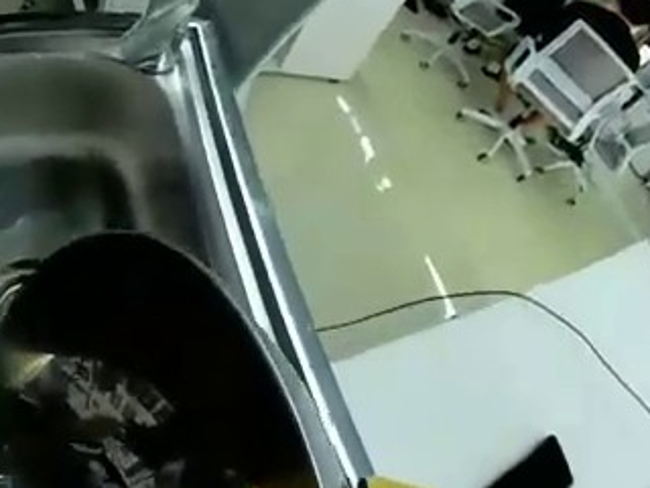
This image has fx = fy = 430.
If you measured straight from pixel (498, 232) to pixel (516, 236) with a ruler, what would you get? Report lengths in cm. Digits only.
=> 15.5
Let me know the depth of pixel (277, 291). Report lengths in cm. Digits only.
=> 31.1
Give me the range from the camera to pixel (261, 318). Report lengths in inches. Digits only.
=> 11.9
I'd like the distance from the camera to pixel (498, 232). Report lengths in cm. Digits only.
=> 201.7
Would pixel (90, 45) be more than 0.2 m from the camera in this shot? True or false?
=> true
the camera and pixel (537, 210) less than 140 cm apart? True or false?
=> false
